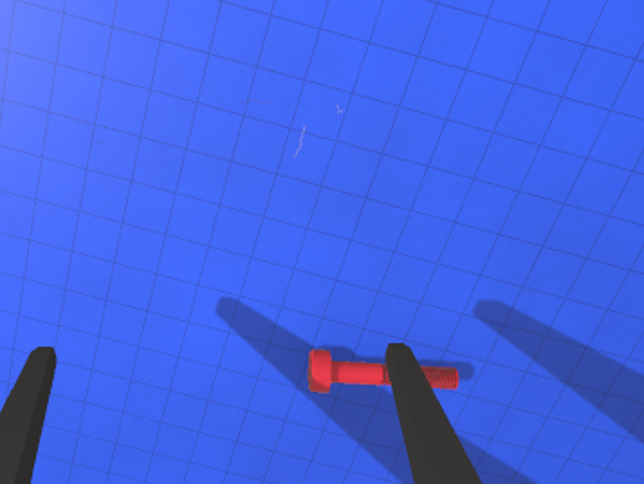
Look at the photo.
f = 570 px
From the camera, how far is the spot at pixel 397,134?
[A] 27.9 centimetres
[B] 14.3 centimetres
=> [B] 14.3 centimetres
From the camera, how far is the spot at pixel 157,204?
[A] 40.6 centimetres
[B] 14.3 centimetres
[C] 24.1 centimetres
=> [B] 14.3 centimetres
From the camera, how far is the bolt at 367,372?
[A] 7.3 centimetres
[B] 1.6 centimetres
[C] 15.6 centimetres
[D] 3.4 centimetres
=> [C] 15.6 centimetres
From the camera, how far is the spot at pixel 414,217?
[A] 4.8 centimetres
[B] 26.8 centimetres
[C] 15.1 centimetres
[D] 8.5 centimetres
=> [C] 15.1 centimetres
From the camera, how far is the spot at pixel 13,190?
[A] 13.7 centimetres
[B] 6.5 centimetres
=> [A] 13.7 centimetres
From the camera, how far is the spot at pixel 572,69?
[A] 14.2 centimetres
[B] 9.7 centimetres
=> [A] 14.2 centimetres
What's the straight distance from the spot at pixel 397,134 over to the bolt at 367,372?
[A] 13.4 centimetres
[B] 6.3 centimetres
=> [B] 6.3 centimetres
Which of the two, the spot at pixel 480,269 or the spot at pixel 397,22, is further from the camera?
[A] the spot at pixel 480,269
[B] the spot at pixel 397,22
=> [A] the spot at pixel 480,269
